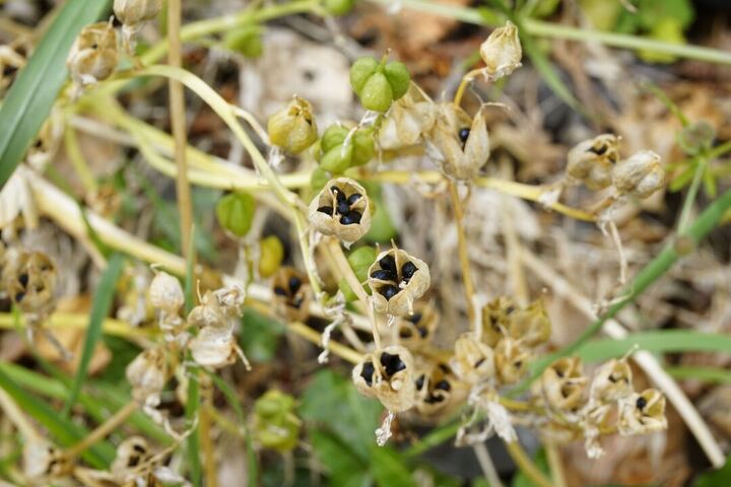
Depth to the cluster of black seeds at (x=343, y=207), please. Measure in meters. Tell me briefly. Around 0.172 m.
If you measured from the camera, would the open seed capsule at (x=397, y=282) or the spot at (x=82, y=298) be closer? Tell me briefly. The open seed capsule at (x=397, y=282).
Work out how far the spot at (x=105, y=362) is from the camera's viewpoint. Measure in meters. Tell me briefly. Estimated at 0.262 m.
